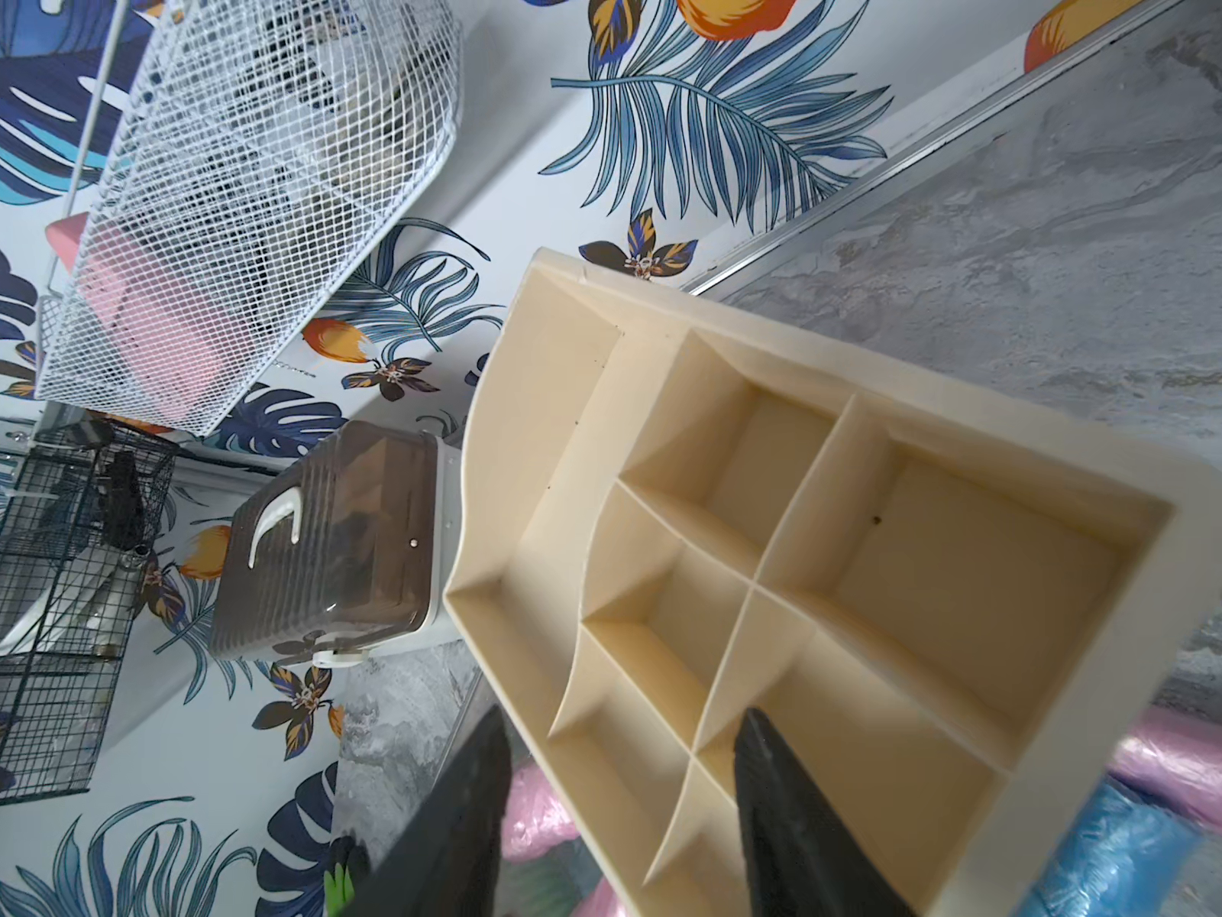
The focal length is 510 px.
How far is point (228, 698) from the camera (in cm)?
72.5
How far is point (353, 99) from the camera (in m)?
0.247
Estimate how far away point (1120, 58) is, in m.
0.344
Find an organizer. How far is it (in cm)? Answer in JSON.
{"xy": [970, 571], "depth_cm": 13.2}
